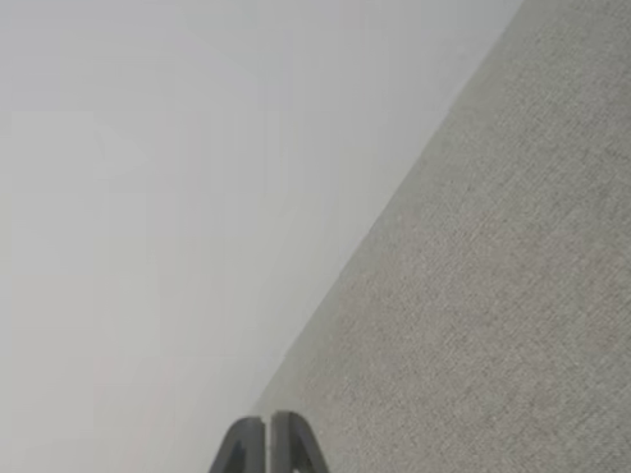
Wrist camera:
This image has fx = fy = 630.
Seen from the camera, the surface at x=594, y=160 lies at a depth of 254 mm.
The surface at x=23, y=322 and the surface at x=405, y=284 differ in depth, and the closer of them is the surface at x=405, y=284.
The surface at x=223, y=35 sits 475 mm from the camera.
